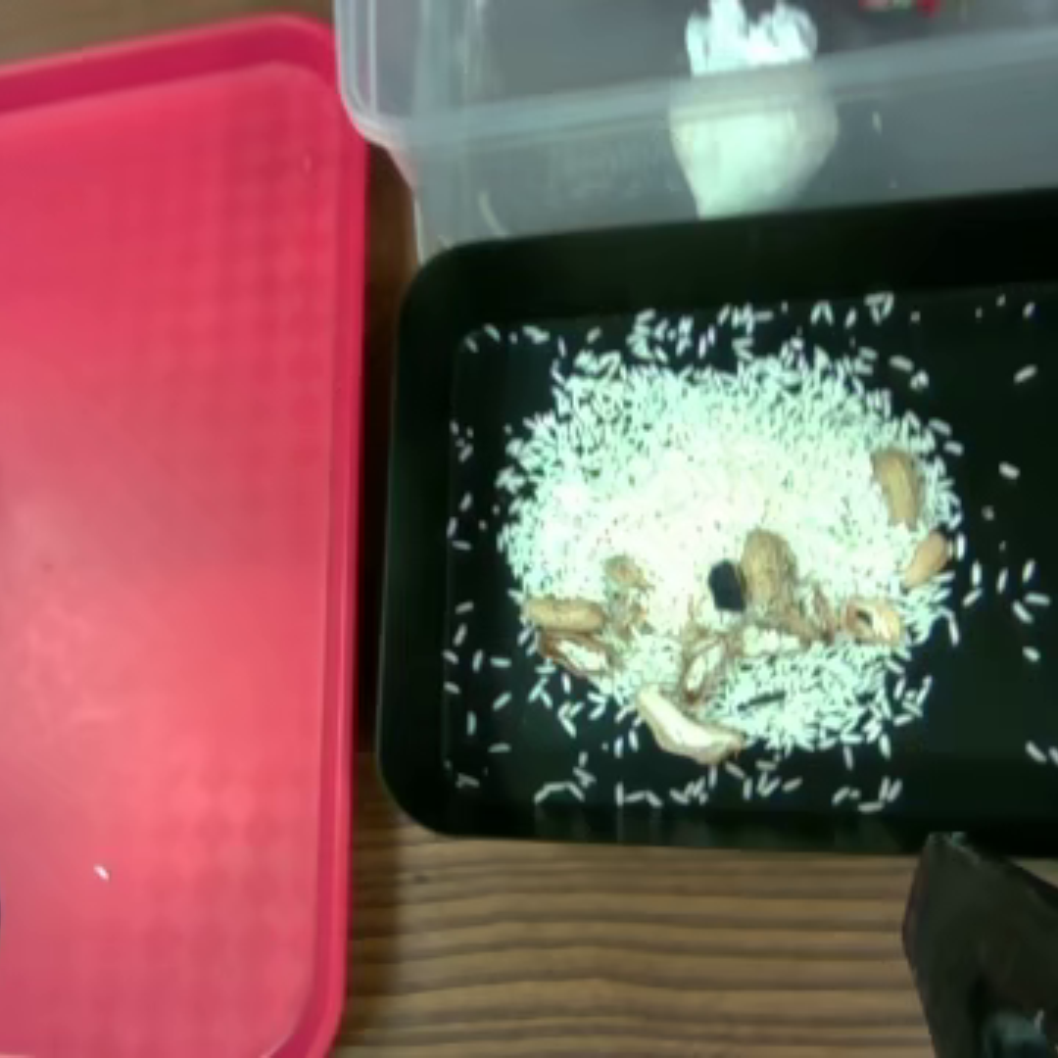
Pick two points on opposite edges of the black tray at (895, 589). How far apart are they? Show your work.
Physical span ≈ 19.1 cm
Edges: (885, 850), (911, 204)
Apparent span = √((911 − 885)² + (850 − 204)²) = 647 px
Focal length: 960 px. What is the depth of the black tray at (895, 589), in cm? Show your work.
Depth = focal length × physical span / apparent span = 960 × 19.1 / 647 = 28.3 cm
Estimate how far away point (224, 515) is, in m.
0.349
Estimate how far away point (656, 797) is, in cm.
29.1
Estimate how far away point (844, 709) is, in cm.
28.4
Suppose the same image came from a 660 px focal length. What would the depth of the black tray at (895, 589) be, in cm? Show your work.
Depth = focal length × physical span / apparent span = 660 × 19.1 / 647 = 19.5 cm
